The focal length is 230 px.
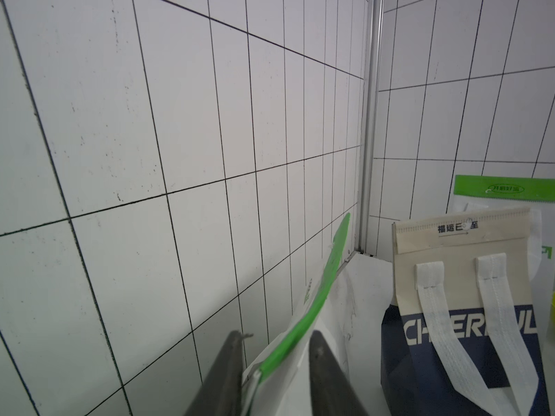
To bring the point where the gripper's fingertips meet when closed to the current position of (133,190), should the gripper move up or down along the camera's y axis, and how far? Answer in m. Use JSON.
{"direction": "up", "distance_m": 0.066}

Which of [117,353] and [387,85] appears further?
[387,85]

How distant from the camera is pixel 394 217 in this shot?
0.686 meters

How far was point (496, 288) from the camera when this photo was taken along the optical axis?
22.1 centimetres

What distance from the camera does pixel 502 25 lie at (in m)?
0.476

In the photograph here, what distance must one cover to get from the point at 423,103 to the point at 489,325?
51.8cm

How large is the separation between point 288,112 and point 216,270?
0.256 meters

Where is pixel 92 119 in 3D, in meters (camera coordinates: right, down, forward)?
(-0.146, -0.066, 0.179)

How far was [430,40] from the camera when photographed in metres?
0.543

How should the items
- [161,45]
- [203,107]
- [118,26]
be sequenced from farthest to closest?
[203,107] → [161,45] → [118,26]

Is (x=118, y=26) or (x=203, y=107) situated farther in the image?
(x=203, y=107)

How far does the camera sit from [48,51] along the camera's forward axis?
0.155 metres

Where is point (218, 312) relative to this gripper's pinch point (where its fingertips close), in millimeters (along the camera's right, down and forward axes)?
(-77, 82, 218)

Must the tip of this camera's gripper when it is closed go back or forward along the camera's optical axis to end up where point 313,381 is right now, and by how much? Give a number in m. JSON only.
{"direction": "back", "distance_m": 0.026}

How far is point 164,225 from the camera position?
239mm

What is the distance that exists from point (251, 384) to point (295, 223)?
37.2cm

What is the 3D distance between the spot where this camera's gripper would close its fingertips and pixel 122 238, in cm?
18.0

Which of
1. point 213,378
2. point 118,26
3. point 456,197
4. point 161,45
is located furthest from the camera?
point 456,197

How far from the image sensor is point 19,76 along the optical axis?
147 millimetres

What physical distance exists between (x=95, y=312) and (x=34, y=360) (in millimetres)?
44

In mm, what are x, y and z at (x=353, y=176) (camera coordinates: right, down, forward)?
(209, -81, 654)

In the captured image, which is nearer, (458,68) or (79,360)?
(79,360)

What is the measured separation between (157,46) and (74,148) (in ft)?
0.367

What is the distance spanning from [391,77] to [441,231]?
52.7cm

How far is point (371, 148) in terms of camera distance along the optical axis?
2.177ft

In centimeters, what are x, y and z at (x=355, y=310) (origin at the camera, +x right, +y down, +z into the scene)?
(15.6, 19.3, 47.4)

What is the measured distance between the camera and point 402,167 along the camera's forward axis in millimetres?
641
